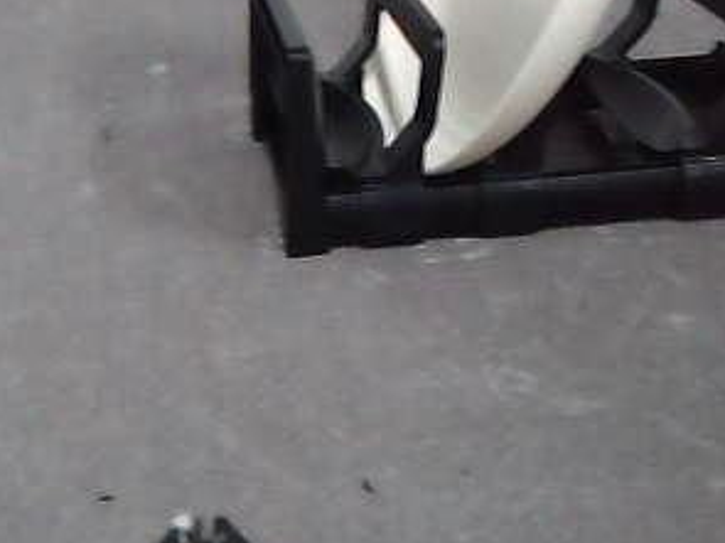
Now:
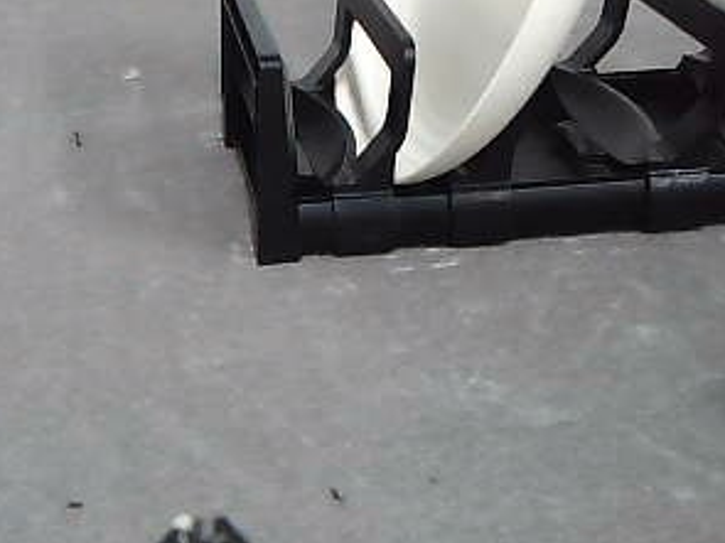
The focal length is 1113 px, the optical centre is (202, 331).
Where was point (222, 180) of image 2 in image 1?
[251, 173]
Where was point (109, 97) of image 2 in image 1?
[137, 92]
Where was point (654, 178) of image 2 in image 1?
[688, 165]
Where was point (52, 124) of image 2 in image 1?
[81, 120]
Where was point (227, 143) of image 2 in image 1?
[256, 137]
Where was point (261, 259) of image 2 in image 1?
[291, 251]
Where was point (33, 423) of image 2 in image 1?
[63, 417]
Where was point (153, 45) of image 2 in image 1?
[182, 40]
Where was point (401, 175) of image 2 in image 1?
[431, 166]
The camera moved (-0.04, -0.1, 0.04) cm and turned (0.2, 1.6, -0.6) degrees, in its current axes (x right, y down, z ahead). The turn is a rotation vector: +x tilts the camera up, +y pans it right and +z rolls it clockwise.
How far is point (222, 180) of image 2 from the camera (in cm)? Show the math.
In image 1: (251, 173)
Lens distortion: small
Corrected for the turn = (251, 173) rotated by (-0.2, -1.6, 0.6) degrees = (222, 177)
Disparity in y = 177 - 180 = -3 px, too small to triangulate
Depth ≈ 47.7 cm
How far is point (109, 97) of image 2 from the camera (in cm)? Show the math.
In image 1: (137, 92)
Lens distortion: small
Corrected for the turn = (137, 92) rotated by (-0.2, -1.6, 0.6) degrees = (108, 95)
Disparity in y = 95 - 97 = -2 px, too small to triangulate
Depth ≈ 55.5 cm
